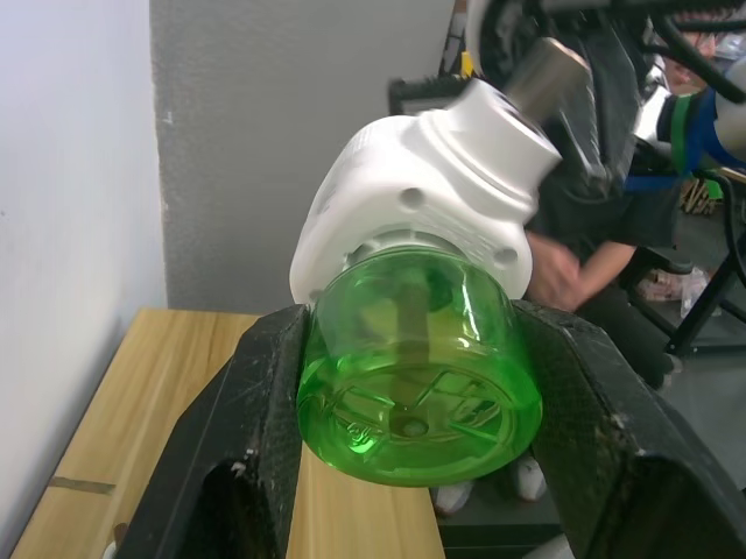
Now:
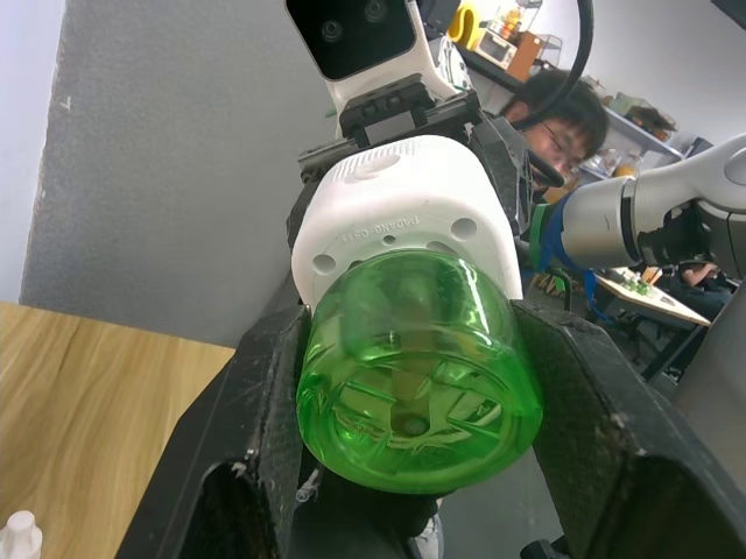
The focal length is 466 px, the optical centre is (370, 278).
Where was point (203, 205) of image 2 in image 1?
[304, 188]
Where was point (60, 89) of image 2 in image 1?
[160, 106]
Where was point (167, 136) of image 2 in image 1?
[259, 128]
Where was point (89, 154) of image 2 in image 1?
[195, 161]
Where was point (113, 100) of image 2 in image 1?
[206, 105]
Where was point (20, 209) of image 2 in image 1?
[151, 223]
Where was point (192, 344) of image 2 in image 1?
hidden
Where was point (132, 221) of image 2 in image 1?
[244, 217]
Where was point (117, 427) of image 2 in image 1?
hidden
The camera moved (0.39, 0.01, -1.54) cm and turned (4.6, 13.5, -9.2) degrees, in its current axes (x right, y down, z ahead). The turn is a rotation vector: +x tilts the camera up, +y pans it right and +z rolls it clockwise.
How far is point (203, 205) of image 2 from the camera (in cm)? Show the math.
Match in image 1: (304, 188)
Lens distortion: small
Without the rotation = (304, 188) rotated by (-4.6, -13.5, 9.2) degrees = (201, 203)
Shift in x = 201 - 203 = -2 px, too small to triangulate
Depth by eye ≈ 67.2 cm
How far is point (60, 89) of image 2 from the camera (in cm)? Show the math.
Match in image 1: (160, 106)
Lens distortion: small
Without the rotation = (160, 106) rotated by (-4.6, -13.5, 9.2) degrees = (52, 83)
Shift in x = 52 - 60 = -8 px, too small to triangulate
Depth by eye ≈ 52.0 cm
